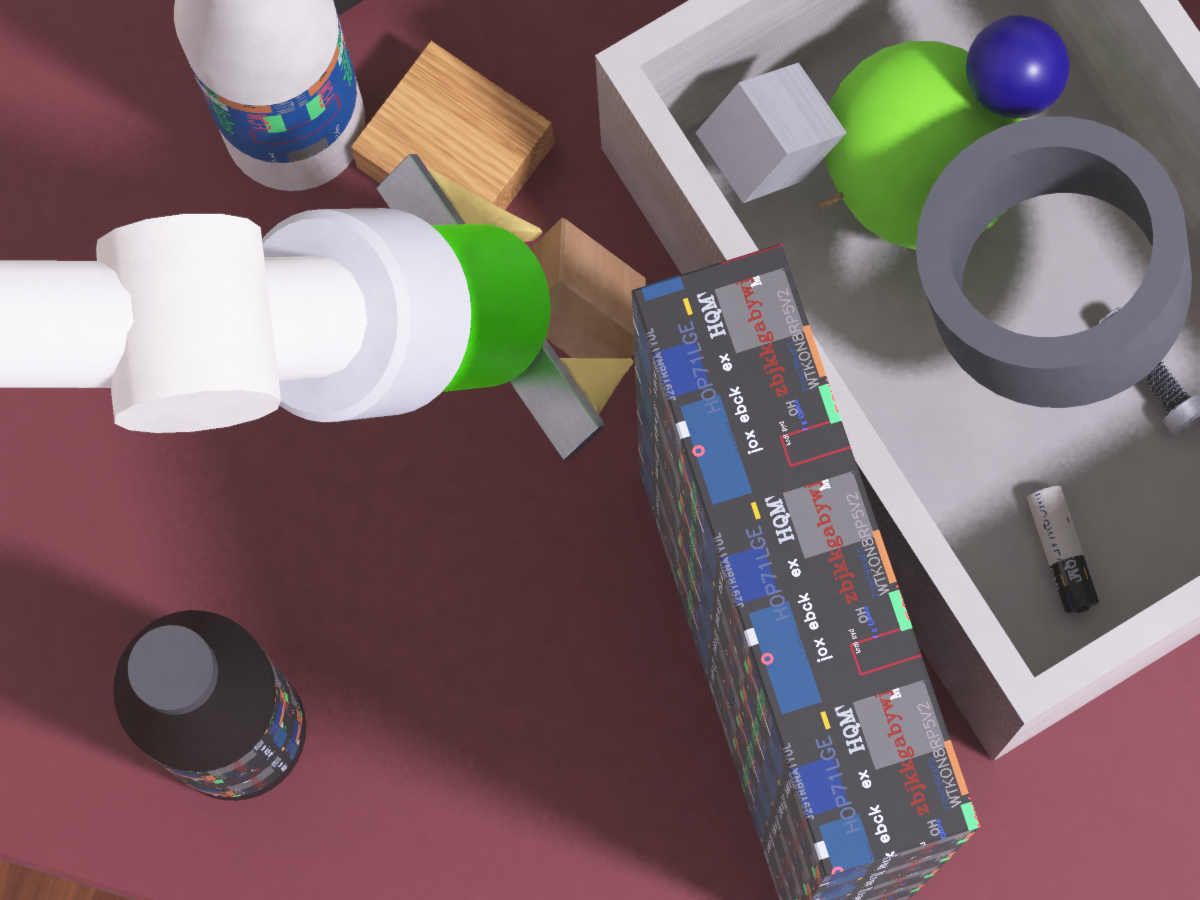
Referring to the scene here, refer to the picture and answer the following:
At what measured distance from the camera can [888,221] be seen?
1.30 m

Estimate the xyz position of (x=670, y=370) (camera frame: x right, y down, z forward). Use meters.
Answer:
(0.022, -0.025, 1.051)

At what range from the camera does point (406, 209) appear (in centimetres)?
121.8

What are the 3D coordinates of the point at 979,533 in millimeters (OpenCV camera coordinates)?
(153, 34, 1334)

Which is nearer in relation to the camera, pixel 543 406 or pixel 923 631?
pixel 543 406

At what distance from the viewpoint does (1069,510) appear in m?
1.33

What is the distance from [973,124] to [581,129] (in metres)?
0.18

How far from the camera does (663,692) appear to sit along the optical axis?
1326 millimetres

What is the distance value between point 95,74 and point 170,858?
0.33 m

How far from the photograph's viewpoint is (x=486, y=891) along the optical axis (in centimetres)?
131.1

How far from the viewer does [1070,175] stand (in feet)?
4.16

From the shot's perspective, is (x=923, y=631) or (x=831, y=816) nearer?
(x=831, y=816)

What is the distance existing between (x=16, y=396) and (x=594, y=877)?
0.31 m

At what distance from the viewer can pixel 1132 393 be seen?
1345 millimetres

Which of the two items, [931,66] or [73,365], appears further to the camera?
[931,66]

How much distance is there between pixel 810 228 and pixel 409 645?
0.781 feet

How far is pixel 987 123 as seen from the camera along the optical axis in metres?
1.29
